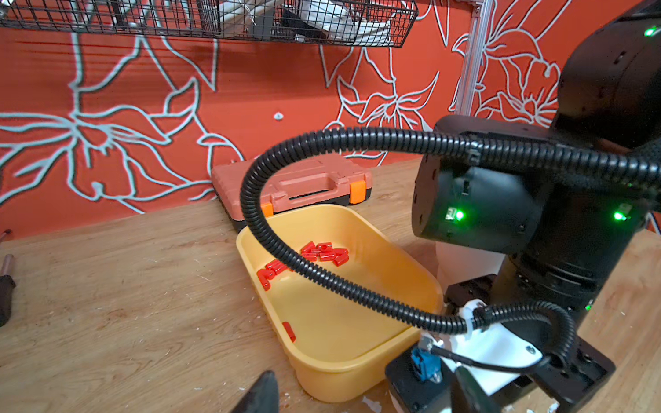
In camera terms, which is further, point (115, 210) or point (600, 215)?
point (115, 210)

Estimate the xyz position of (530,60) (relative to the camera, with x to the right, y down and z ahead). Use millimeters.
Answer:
(523, -357, 730)

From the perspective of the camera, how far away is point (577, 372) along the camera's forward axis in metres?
0.16

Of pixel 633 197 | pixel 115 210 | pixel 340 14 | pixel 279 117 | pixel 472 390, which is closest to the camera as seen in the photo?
pixel 472 390

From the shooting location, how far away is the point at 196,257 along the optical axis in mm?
452

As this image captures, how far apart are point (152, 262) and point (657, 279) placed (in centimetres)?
73.6

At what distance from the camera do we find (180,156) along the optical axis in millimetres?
578

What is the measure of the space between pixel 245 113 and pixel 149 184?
210 mm

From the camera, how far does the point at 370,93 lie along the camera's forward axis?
0.76 m

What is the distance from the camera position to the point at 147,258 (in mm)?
452

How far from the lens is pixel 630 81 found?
117mm

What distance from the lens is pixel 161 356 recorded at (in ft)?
1.03

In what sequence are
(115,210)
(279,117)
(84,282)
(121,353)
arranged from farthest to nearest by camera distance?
(279,117)
(115,210)
(84,282)
(121,353)

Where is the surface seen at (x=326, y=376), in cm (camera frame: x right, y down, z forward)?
(-0.2, 12.3, 22.6)

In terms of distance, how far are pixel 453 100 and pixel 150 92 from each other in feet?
2.68

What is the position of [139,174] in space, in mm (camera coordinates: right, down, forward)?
(-327, -51, 554)

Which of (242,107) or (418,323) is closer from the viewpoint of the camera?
(418,323)

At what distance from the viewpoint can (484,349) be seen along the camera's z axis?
0.537 feet

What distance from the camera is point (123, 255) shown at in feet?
1.50

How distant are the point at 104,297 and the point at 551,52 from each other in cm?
97.9

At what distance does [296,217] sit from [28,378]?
297 millimetres

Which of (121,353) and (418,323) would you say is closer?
(418,323)

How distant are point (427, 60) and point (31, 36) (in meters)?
0.78
